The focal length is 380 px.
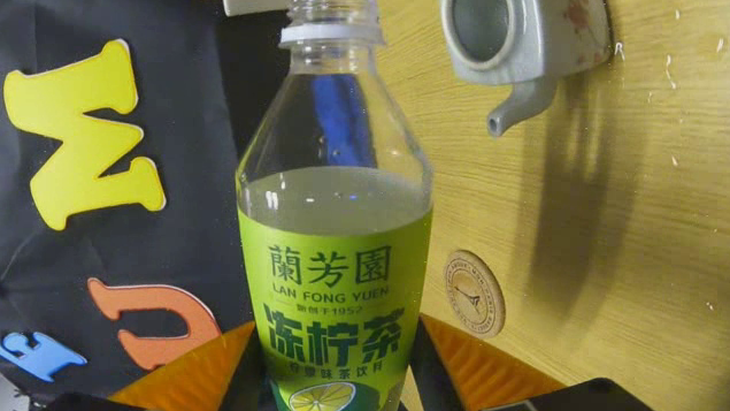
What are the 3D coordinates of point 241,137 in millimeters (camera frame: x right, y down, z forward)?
(-194, -120, 546)

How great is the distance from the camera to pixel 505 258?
26.0cm

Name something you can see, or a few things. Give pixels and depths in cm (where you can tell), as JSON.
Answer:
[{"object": "round coaster", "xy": [474, 295]}, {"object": "green label", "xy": [336, 268], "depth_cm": 8.6}, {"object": "teapot", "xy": [521, 20]}]

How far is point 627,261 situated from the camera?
0.158 meters

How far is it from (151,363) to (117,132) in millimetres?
572

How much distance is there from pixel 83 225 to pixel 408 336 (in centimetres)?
65.3

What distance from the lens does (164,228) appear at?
1.831 feet

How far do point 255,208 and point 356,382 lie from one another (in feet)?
0.229

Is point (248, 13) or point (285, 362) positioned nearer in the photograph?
point (285, 362)

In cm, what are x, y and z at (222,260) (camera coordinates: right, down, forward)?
(-24.5, 11.4, 60.0)

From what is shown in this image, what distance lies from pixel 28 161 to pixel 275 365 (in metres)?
0.673

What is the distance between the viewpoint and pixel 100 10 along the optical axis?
0.412 metres

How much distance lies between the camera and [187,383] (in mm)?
86

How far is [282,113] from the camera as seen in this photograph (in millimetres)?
87

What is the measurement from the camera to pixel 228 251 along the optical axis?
59.8 cm

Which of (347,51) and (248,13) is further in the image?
(248,13)

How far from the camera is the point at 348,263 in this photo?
0.086m

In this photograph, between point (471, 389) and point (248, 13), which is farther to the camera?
point (248, 13)
